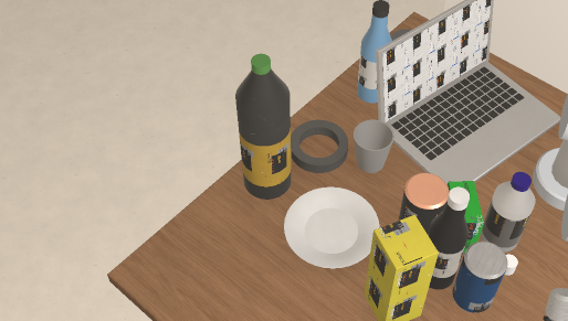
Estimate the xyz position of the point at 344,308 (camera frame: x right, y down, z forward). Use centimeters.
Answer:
(9.9, 24.1, 120.6)

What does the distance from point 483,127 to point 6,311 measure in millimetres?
1513

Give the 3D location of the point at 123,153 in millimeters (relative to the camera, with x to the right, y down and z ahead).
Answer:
(-551, -23, 2541)

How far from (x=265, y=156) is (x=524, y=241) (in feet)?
1.562

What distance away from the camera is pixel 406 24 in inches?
63.74

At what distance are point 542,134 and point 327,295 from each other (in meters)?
0.546

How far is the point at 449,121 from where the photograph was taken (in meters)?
1.427

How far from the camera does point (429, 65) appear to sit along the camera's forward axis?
1408 millimetres

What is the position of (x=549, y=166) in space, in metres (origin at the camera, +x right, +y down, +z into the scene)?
(0.487, 0.010, 1.330)

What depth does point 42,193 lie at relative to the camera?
8.023 ft

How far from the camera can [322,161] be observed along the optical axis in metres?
1.359

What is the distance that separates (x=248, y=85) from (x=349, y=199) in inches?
12.18

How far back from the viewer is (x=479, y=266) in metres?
1.110

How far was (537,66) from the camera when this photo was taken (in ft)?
5.620

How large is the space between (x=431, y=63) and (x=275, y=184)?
39.2cm

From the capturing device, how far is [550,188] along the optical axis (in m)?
1.300

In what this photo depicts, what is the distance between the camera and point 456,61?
4.779 ft
